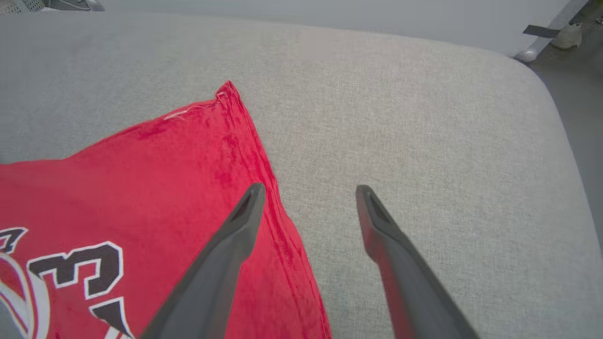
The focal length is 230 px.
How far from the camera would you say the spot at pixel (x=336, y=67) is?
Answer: Approx. 30.5 cm
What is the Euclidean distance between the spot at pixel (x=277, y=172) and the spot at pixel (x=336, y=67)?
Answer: Approx. 16.9 cm
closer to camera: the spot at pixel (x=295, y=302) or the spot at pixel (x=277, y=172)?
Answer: The spot at pixel (x=295, y=302)
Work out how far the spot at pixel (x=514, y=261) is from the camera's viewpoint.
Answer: Approx. 20.3 cm
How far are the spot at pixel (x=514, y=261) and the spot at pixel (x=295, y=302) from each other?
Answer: Approx. 20.3 cm
